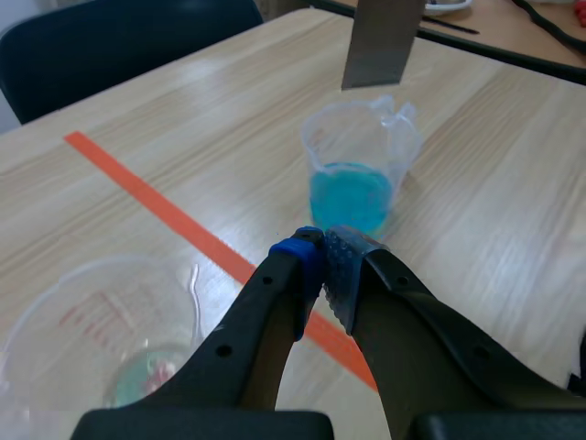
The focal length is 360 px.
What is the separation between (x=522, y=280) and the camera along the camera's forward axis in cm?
29.4

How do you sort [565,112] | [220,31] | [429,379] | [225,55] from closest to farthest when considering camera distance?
[429,379], [565,112], [225,55], [220,31]

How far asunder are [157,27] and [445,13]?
530 mm

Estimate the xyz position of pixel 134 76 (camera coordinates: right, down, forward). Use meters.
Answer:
(-0.249, -0.231, 0.548)

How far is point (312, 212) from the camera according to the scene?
329 mm

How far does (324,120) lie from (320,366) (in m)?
0.200

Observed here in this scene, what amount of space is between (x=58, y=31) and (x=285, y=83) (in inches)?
12.61

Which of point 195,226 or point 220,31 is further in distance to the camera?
point 220,31

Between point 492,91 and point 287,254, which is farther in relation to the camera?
point 492,91

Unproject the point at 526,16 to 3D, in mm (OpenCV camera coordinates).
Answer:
(443, -406, 686)

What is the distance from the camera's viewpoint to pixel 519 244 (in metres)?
0.319

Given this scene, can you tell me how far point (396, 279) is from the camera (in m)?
0.080

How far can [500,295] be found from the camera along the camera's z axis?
285 millimetres

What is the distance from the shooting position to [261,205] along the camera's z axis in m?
0.352

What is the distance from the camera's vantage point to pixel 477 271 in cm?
30.0

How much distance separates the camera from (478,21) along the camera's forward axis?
672mm

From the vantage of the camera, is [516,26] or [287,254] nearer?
[287,254]

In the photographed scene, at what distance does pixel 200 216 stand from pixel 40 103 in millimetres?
324

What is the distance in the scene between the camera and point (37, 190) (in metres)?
0.366

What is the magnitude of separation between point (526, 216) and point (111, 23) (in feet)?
1.992

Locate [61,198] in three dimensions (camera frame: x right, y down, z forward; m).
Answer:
(-0.236, -0.029, 0.358)

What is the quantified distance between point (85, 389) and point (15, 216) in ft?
0.689

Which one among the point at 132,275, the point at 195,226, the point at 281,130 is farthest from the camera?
the point at 281,130
